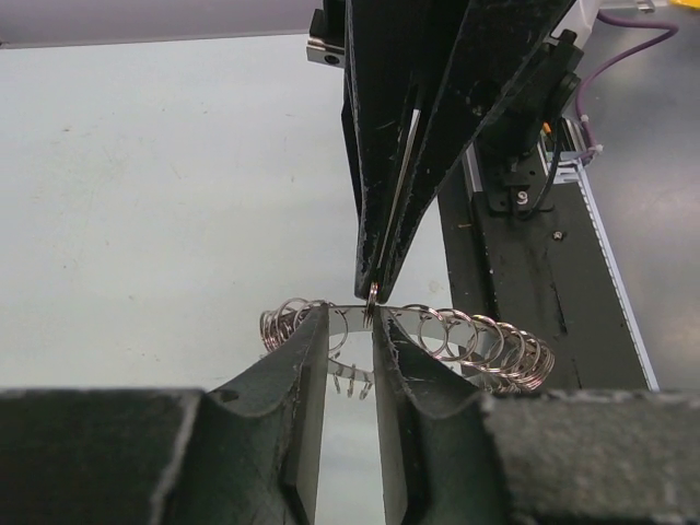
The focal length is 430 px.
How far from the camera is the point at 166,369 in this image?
397mm

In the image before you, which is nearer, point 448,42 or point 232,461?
point 232,461

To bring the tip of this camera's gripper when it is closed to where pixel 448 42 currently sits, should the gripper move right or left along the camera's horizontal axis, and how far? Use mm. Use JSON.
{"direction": "right", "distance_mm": 26}

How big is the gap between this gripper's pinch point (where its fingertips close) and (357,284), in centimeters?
1.5

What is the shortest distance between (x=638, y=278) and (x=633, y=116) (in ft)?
0.752

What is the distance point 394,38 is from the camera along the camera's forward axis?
0.107 m

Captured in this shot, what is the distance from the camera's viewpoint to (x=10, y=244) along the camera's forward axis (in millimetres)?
469

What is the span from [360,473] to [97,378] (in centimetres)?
25.7

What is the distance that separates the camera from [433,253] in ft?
1.461

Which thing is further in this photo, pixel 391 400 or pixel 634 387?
pixel 634 387

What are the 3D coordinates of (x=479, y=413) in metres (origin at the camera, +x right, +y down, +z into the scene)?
(0.011, 0.013, 0.037)

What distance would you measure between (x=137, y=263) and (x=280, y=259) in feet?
0.504

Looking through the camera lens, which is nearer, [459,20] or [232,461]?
[232,461]

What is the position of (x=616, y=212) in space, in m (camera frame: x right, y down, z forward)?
(0.283, -0.057, 0.456)

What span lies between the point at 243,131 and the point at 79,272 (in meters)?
0.247

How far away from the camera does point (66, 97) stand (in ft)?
1.886

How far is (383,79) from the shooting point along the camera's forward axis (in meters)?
0.114

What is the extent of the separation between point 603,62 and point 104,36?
2.460 ft

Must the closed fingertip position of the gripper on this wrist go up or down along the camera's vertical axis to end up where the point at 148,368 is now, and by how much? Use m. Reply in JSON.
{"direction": "down", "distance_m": 0.078}

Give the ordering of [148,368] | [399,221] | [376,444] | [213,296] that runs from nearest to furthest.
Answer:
[399,221], [376,444], [148,368], [213,296]

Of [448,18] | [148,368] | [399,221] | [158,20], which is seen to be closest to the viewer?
[448,18]

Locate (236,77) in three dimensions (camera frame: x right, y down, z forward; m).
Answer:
(-0.160, -0.259, 0.582)

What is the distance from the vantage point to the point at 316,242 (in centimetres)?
45.4

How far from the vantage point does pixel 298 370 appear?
0.090 metres

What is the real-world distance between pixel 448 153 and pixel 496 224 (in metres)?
0.347

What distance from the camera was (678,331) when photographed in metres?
0.392

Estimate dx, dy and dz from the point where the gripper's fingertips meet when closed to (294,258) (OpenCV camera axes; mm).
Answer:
(-60, -25, 297)
